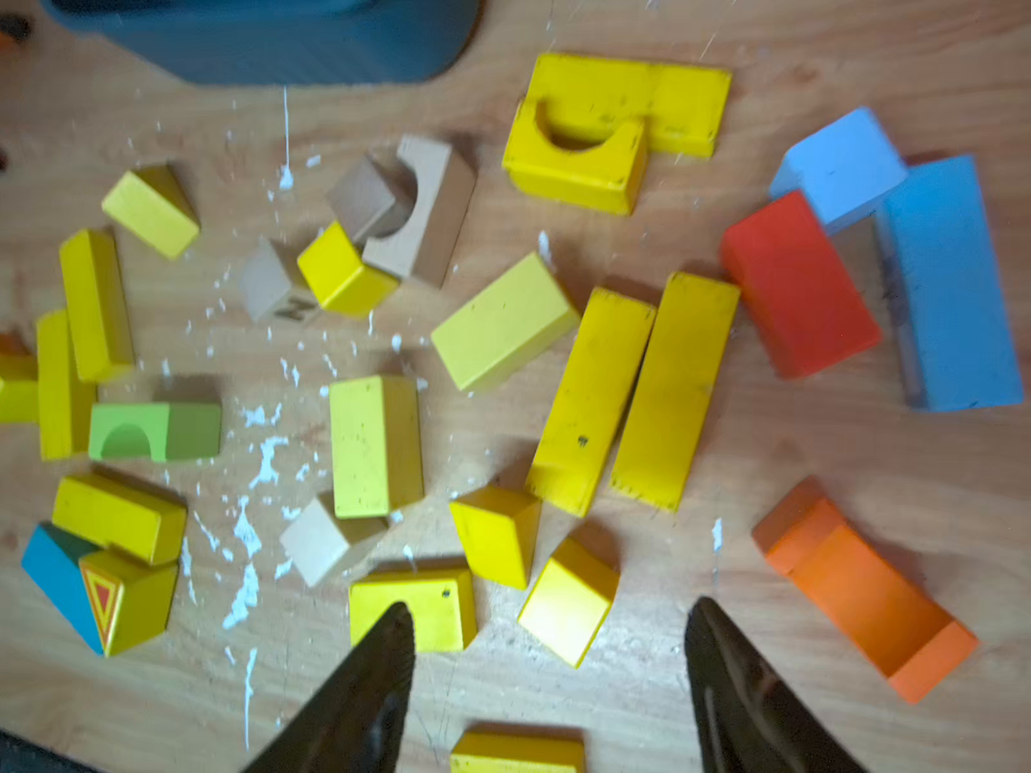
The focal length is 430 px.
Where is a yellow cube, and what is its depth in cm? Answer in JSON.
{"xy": [568, 601], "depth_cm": 17.2}
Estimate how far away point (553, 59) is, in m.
0.206
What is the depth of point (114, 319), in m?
0.283
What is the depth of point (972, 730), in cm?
15.9
